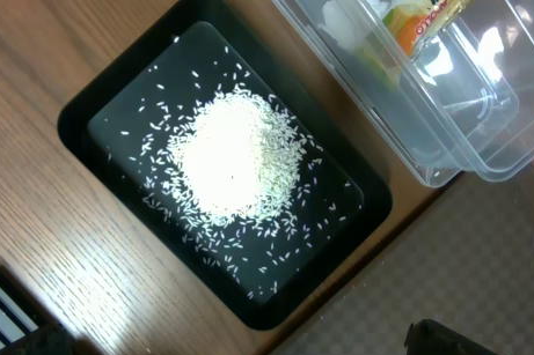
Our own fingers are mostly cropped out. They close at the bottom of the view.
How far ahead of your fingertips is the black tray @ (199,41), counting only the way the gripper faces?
Approximately 32.6cm
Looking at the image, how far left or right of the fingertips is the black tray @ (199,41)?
Left by 3.7cm
